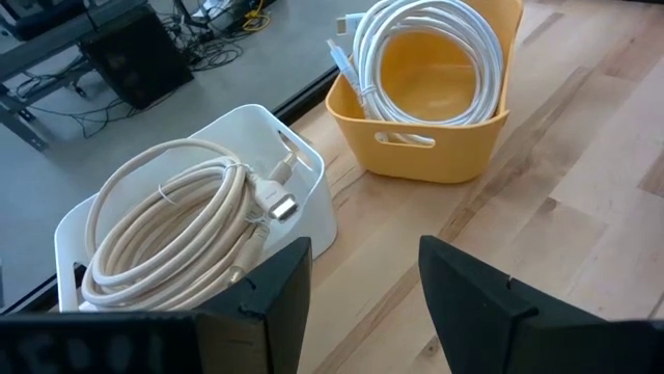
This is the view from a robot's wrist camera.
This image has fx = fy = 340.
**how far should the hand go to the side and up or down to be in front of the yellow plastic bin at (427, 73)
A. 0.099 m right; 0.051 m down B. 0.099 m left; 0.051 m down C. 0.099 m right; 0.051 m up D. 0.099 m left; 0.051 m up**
C. 0.099 m right; 0.051 m up

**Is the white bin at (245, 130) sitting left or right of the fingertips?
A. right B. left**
B. left

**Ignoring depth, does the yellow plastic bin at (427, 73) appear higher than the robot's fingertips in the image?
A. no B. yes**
B. yes

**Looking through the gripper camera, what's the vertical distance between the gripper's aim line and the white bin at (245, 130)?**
0.001 m up

